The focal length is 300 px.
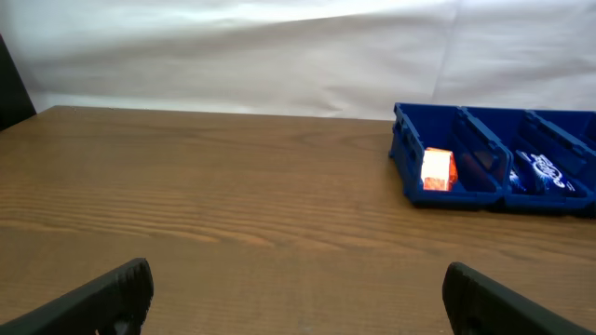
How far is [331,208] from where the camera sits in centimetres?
37.8

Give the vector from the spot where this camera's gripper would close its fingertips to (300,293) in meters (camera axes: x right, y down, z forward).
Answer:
(0.008, 0.079, 0.180)

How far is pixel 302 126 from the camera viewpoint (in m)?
0.58

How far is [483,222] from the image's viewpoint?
356 mm

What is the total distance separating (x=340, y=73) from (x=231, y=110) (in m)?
0.23

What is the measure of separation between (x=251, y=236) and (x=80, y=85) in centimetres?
56.0

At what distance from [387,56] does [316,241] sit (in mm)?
375

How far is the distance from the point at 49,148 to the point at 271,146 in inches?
14.60

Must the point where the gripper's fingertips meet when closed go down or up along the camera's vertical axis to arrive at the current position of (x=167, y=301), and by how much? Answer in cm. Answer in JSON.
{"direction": "down", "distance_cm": 8.4}

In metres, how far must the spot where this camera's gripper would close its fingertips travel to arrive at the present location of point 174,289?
0.23

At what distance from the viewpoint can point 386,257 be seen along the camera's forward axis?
31.2 cm

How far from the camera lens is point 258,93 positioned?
601 mm

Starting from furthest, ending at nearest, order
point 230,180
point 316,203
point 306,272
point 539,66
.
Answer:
point 539,66 > point 230,180 > point 316,203 > point 306,272

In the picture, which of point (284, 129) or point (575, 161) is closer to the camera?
point (575, 161)

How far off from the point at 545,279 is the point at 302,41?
47.5 centimetres

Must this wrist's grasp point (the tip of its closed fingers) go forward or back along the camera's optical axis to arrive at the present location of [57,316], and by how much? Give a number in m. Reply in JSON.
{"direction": "back", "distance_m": 0.031}

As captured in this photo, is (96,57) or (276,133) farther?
(96,57)

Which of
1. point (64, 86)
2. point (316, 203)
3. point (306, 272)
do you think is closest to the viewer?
point (306, 272)

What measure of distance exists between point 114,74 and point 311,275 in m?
0.58

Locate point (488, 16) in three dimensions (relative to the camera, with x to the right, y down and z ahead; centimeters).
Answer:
(32.1, -24.8, 48.6)

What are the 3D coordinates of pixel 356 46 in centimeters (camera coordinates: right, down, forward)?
(11.4, -21.5, 53.2)

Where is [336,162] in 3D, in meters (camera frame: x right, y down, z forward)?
(0.070, -0.009, 0.471)

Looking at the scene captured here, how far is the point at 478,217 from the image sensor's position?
364 mm

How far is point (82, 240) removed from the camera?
0.33m

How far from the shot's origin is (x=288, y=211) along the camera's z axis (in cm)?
37.2

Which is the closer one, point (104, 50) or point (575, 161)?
point (575, 161)

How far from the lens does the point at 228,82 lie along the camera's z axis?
597 millimetres
